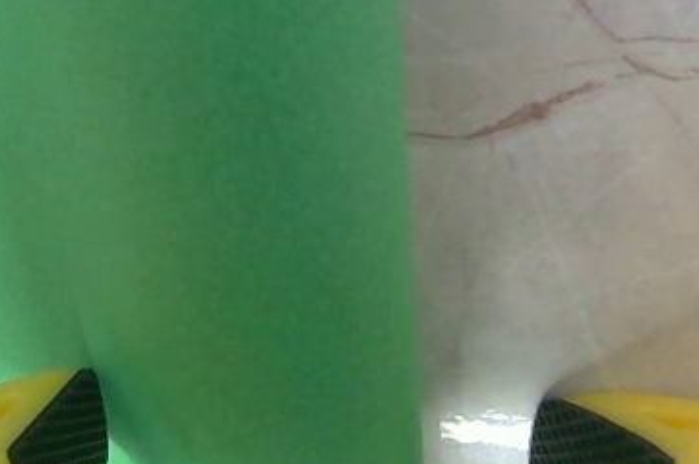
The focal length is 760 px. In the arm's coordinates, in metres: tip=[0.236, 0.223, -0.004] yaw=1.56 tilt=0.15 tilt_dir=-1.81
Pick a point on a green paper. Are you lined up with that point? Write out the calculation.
Green paper: pixel (57, 107)
Going straight down, the gripper lands at: (334, 407)
Gap right in the picture ≈ -0.026 m
Gap up in the picture ≈ 0.041 m
Picture right, in the arm's axes = (cos(yaw), sin(yaw)) = (cos(1.56), sin(1.56)) = (0.011, 1.000)
Picture up, in the arm's axes = (-sin(yaw), cos(yaw)) = (-1.000, 0.011)
Move = gap right * picture right + gap up * picture up = -0.026 * (0.011, 1.000) + 0.041 * (-1.000, 0.011) = (-0.041, -0.026) m
Goal = tip + move = (0.236, 0.223) + (-0.041, -0.026) = (0.195, 0.197) m
Distance to move = sqrt((-0.041)^2 + (-0.026)^2) = 0.049 m
Lined up (within 0.02 m)? 0.049 >= 0.02, so no
